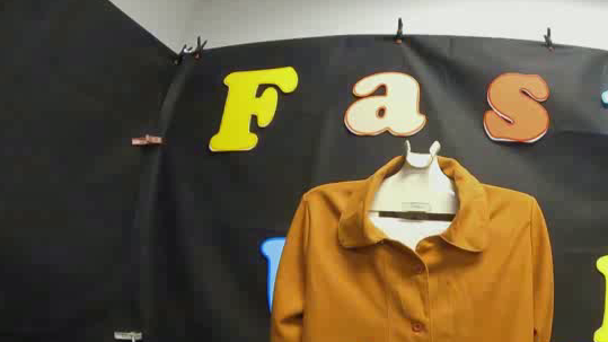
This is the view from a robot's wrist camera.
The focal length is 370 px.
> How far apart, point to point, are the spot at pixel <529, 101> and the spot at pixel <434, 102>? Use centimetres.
Approximately 28.6 centimetres
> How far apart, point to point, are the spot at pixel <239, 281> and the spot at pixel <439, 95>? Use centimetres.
Approximately 84.4 centimetres
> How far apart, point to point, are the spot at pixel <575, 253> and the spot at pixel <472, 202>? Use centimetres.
Approximately 55.5 centimetres
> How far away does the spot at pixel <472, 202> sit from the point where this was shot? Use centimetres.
Approximately 49.2 centimetres
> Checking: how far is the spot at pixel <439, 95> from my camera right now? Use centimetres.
Approximately 102.1 centimetres
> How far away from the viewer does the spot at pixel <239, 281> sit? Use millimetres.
Approximately 1008 millimetres
